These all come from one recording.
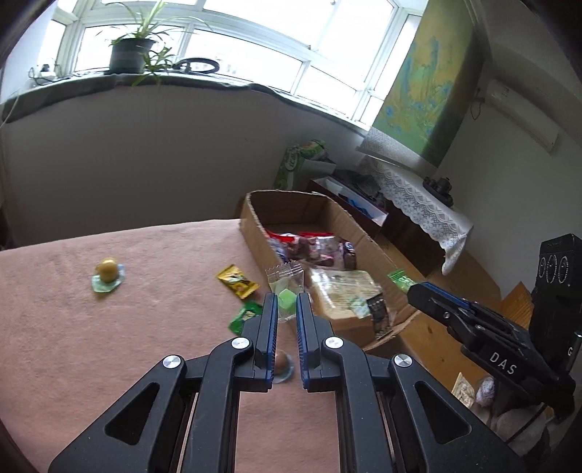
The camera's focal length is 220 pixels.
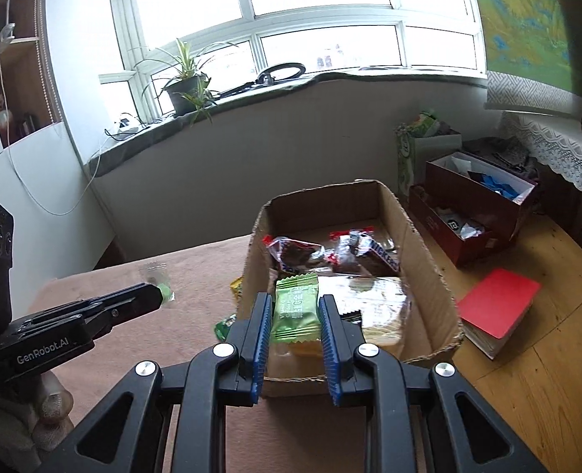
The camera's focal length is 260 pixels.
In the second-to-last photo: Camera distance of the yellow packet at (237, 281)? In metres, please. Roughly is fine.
0.26
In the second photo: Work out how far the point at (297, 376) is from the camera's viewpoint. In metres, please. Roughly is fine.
0.20
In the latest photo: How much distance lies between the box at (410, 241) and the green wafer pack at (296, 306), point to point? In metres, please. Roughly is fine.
0.18
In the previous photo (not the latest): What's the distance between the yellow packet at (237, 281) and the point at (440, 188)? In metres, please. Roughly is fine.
1.26
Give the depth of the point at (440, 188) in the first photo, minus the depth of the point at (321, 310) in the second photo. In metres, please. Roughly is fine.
0.93
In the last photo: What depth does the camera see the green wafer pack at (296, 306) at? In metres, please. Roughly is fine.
0.12
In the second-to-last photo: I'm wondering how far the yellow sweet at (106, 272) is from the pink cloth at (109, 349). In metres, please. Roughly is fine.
0.09
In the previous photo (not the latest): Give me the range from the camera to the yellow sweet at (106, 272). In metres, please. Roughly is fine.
0.18
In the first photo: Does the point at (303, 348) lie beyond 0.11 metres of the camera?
No.
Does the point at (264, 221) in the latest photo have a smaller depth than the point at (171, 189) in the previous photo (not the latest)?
Yes.
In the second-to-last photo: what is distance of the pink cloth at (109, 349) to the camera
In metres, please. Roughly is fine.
0.14
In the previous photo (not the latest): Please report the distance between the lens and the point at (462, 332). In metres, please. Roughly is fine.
0.10
